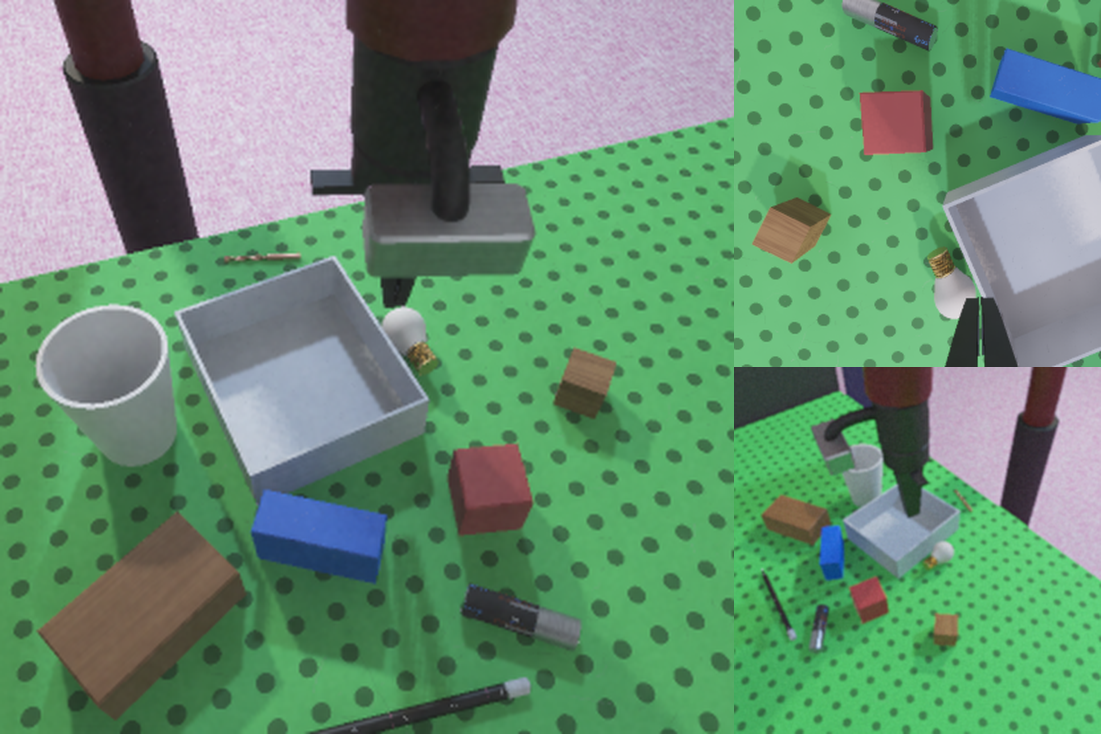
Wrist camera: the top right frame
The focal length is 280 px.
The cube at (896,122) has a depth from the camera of 18.3 cm.
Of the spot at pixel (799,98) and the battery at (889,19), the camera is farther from the spot at pixel (799,98).
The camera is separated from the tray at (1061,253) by 21.4 cm.
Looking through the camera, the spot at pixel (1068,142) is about 19.9 cm away.
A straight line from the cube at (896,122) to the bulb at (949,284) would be 12.2 cm long.
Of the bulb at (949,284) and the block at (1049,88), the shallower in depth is the block.
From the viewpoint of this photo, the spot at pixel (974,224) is 22.4 cm away.
